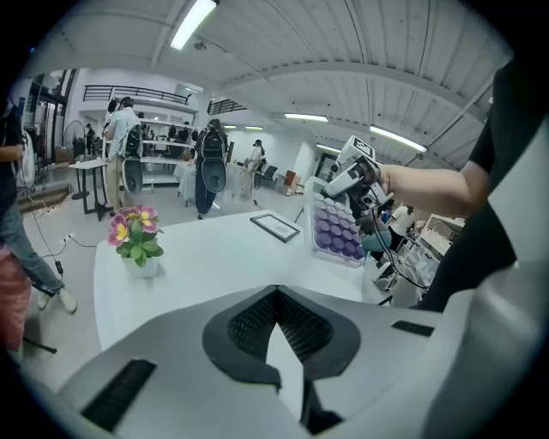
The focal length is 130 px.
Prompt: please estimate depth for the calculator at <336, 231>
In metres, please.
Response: Depth: 0.158 m.

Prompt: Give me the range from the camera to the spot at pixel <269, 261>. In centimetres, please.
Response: Close to 39.2 cm.

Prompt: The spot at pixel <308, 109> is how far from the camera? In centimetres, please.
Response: 309.4 cm, roughly.

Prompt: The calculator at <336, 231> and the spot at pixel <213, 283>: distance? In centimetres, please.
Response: About 27.8 cm, straight-line.

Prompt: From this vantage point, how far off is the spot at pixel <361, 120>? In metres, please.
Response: Maybe 2.517 m.

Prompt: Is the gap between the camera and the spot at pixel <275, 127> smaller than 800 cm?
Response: yes

